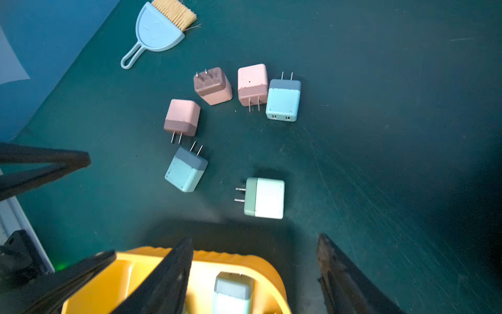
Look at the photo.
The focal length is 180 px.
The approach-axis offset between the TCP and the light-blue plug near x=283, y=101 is 16.3 centimetres.
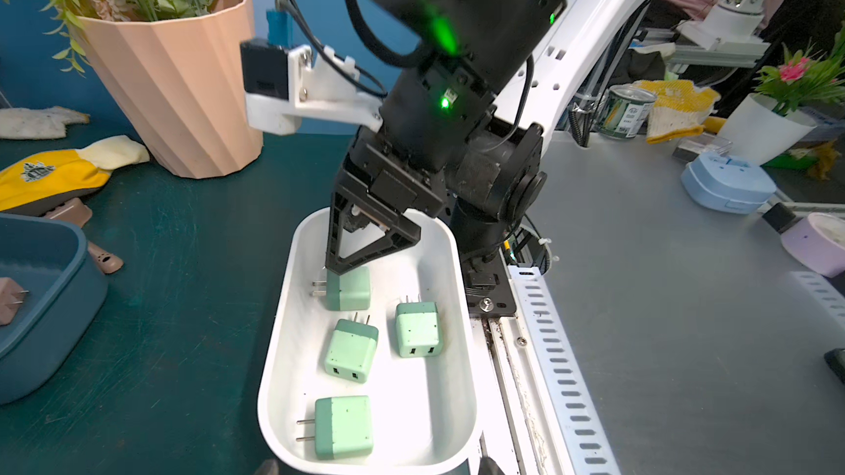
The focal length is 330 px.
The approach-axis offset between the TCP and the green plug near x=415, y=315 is 19.6 centimetres.
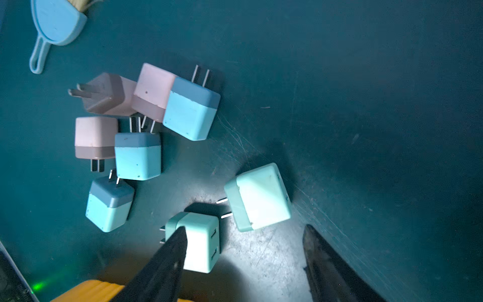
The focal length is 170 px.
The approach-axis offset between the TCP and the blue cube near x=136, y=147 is 8.4 centimetres.
